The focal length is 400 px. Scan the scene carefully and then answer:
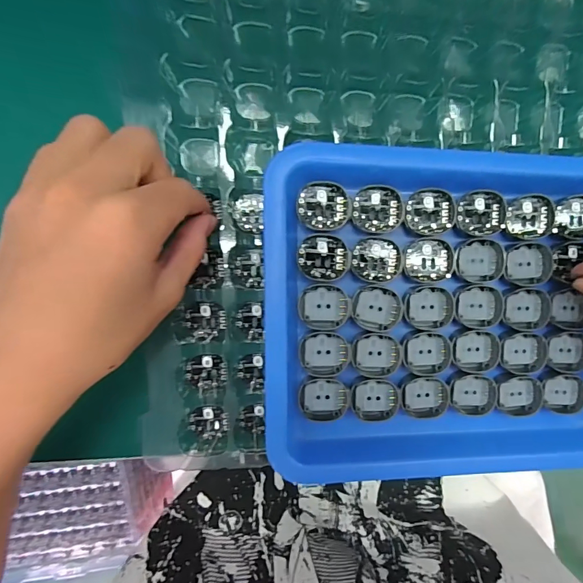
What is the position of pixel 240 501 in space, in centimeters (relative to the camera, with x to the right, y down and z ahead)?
(-3.7, 16.1, 30.0)

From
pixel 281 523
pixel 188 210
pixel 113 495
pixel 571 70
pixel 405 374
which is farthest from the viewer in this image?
pixel 113 495

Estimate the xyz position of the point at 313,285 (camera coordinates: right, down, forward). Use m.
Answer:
(0.014, -0.002, 0.222)

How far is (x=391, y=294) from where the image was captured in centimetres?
22.2

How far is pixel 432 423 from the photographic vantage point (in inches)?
8.86

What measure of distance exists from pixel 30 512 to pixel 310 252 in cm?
65.1

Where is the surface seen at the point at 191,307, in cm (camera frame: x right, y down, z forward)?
(-5.9, 1.1, 25.8)

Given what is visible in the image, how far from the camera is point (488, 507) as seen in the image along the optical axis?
32.5 centimetres

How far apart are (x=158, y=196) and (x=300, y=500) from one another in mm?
257

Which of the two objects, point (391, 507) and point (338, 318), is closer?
point (338, 318)

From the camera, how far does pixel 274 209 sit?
0.206 m

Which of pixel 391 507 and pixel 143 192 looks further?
pixel 391 507

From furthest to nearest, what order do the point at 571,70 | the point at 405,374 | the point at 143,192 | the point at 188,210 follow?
the point at 571,70, the point at 405,374, the point at 188,210, the point at 143,192

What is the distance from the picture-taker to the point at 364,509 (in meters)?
0.308

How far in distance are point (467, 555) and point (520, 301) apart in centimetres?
19.5

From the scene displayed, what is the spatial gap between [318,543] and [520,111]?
0.330 m

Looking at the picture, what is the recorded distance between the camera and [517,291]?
223mm

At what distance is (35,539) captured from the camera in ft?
2.040

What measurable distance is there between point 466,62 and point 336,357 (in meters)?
0.201

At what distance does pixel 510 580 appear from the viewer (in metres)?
0.245

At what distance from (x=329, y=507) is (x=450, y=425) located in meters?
0.146

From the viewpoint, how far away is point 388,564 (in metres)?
0.277

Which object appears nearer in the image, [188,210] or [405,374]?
[188,210]
